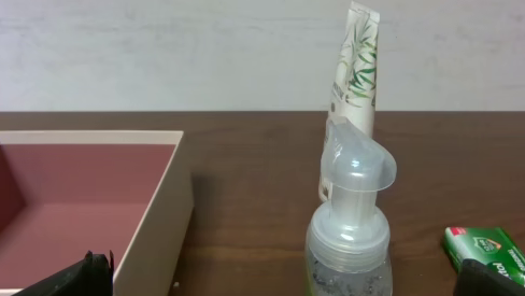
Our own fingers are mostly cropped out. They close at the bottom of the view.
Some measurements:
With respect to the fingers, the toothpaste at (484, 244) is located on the right.
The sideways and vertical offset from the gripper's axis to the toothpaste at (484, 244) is 6.9 in to the right and 4.8 in down.
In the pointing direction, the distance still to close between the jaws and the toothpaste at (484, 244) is 6.8 in.
